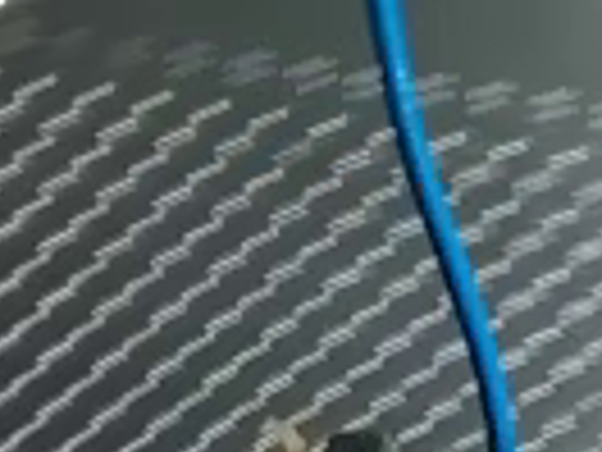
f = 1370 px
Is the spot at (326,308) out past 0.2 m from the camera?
Yes.
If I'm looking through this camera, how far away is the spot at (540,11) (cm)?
42.6
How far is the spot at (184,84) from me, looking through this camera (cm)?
46.6
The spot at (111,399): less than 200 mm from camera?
No.
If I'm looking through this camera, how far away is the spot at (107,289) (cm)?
49.1
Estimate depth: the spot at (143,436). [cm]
50.0
